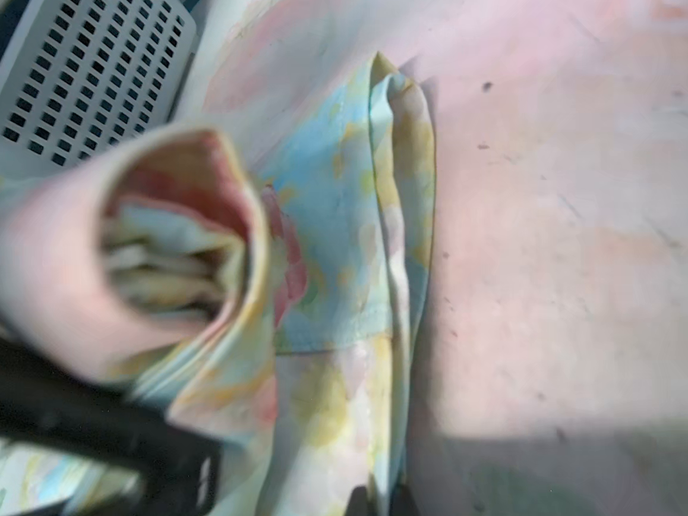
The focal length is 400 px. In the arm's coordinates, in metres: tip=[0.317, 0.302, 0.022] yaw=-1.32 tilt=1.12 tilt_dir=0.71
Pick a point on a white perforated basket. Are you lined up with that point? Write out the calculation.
White perforated basket: pixel (104, 46)
Where the gripper would land, going straight down: (398, 504)
Offset right in the picture ≈ -0.214 m
Offset up in the picture ≈ 0.286 m
Picture right, in the arm's axes = (cos(yaw), sin(yaw)) = (cos(-1.32), sin(-1.32)) = (0.248, -0.969)
Picture up, in the arm's axes = (-sin(yaw), cos(yaw)) = (0.969, 0.248)
Move = offset right × picture right + offset up × picture up = -0.214 × (0.248, -0.969) + 0.286 × (0.969, 0.248) = (0.224, 0.278) m
New position = tip + move = (0.317, 0.302) + (0.224, 0.278) = (0.541, 0.580) m
Distance to move = √(0.224² + 0.278²) = 0.357 m
Lined up (within 0.02 m)? 0.357 ≥ 0.02, so no
